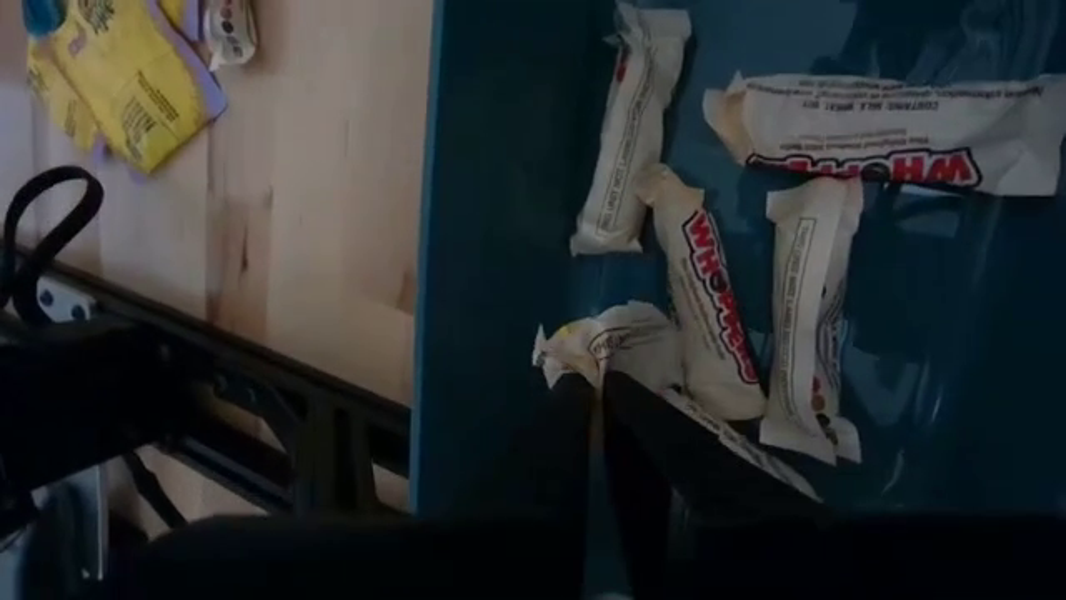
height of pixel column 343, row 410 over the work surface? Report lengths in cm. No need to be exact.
It's 2cm up.
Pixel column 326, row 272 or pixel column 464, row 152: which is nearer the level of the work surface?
Pixel column 326, row 272 is lower.
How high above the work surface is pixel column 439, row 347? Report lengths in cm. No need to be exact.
Its height is 8cm.
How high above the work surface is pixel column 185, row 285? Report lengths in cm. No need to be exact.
It's 0cm up.
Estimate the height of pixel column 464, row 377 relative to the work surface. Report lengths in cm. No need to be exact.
Its height is 7cm.
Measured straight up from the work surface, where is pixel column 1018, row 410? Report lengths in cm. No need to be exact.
Its height is 2cm.
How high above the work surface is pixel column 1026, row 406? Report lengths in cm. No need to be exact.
Its height is 2cm.
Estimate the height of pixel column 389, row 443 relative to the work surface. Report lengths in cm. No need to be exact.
Its height is 2cm.
